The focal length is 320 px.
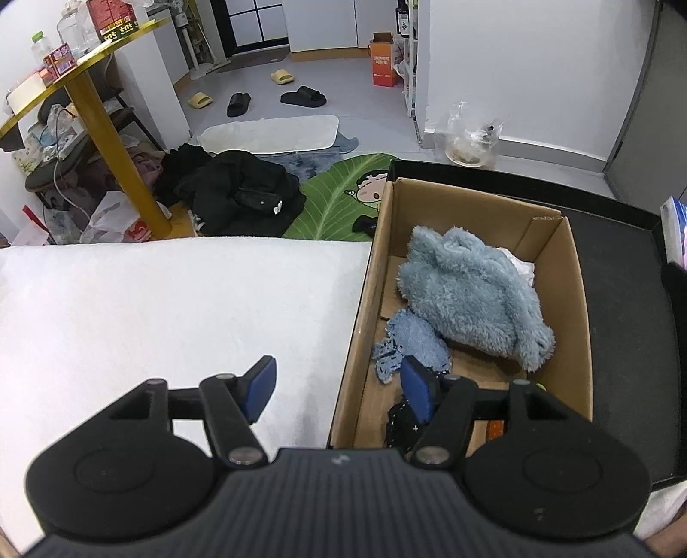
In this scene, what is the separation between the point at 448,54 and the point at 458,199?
36.03 inches

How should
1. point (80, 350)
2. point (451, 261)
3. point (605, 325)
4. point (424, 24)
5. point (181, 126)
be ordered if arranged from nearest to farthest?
1. point (451, 261)
2. point (605, 325)
3. point (80, 350)
4. point (424, 24)
5. point (181, 126)

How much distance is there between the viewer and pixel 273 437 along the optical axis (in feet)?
0.736

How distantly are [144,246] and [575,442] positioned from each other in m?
0.430

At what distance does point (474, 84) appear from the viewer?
2.806ft

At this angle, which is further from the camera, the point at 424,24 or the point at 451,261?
the point at 424,24

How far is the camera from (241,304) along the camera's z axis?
29.2cm

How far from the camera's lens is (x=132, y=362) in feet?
0.882

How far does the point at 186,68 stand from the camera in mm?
1885

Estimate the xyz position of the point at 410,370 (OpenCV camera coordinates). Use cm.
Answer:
(2.7, 3.3, 11.8)

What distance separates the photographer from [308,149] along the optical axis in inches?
44.97

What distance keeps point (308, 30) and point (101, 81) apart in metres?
1.476

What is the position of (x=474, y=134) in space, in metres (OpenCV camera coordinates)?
(0.450, -0.508, 0.915)

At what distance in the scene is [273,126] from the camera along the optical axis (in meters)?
1.272

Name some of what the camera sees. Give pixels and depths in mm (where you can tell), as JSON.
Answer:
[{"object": "cardboard box", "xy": [578, 301], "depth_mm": 169}, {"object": "green leaf mat", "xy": [339, 197], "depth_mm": 980}, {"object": "black tray", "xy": [623, 326]}, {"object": "gold-legged side table", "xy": [116, 144], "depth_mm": 633}, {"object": "fluffy blue-grey plush", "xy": [473, 296], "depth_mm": 191}, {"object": "small blue knitted cloth", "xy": [411, 341], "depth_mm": 227}]

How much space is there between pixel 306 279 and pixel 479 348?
16.9 centimetres

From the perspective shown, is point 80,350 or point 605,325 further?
point 80,350

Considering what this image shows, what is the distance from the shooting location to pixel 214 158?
0.812 meters
